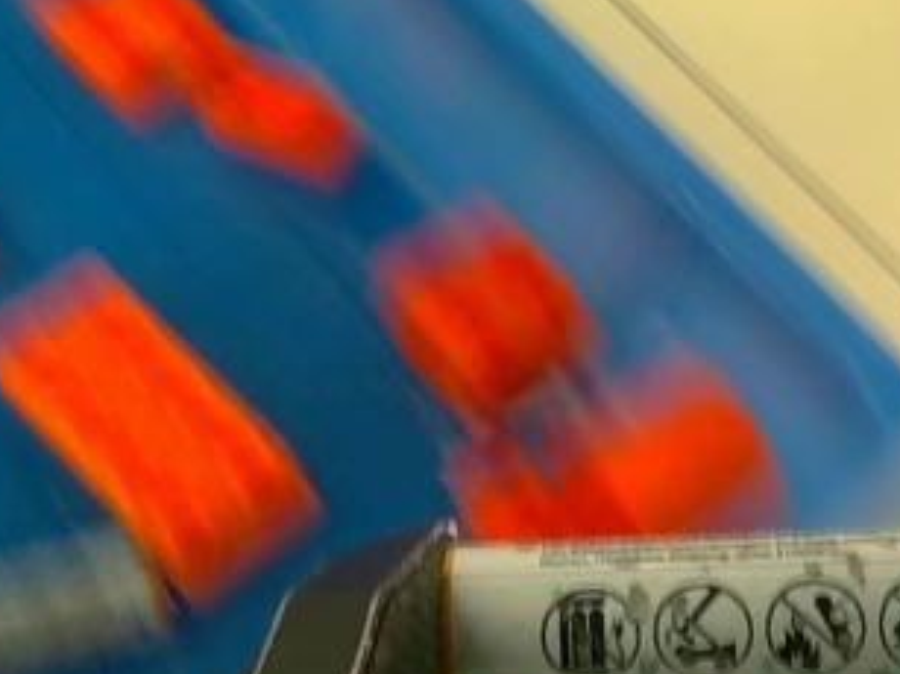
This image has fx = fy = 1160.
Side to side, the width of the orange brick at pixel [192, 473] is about 0.034 m.
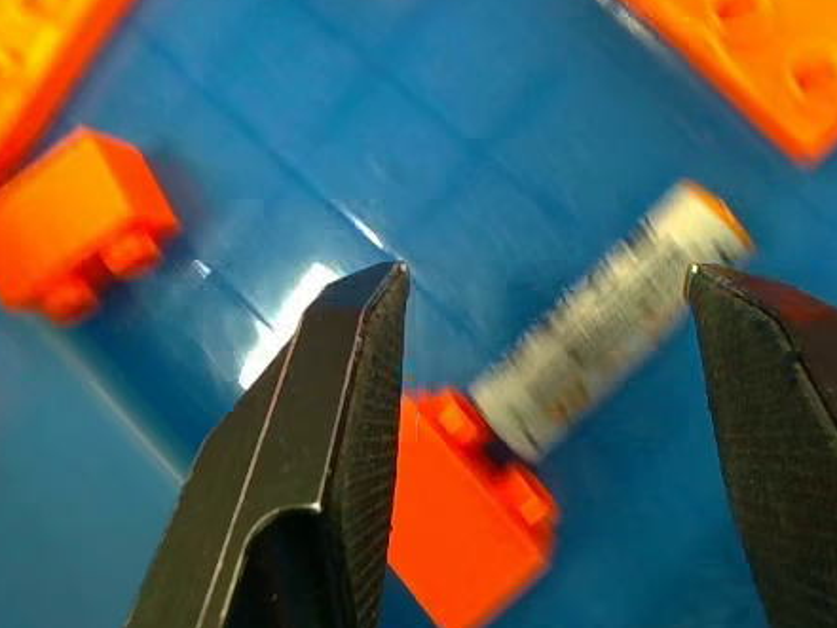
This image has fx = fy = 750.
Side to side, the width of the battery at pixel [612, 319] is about 0.016 m.
